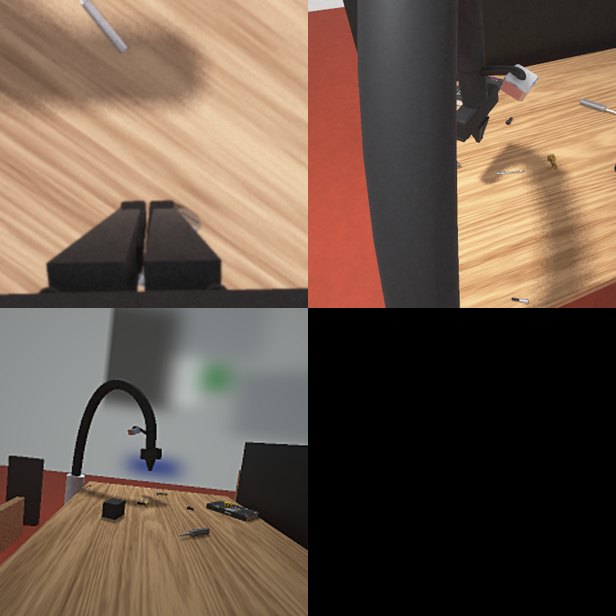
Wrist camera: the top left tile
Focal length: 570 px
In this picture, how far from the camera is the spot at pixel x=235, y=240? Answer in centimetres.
30
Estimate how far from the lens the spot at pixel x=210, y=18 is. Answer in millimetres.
261
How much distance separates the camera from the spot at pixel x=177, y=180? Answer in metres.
0.29
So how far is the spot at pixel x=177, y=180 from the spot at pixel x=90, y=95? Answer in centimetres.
6
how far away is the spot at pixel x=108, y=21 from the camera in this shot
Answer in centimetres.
27
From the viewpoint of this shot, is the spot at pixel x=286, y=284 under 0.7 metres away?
yes
